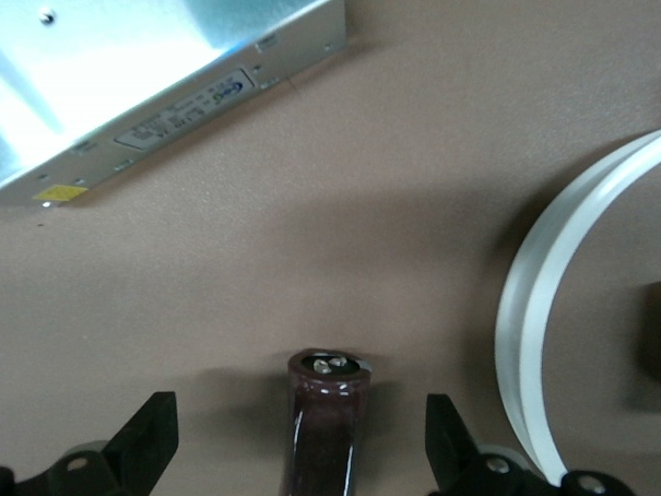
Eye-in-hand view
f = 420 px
depth separation pixel column 290, row 12 to the electrolytic capacitor at column 327, row 450	2 cm
pixel column 378, row 435 depth value	17 cm
pixel column 269, row 208 distance from lens	16 cm
pixel column 562, row 191 distance from lens	16 cm
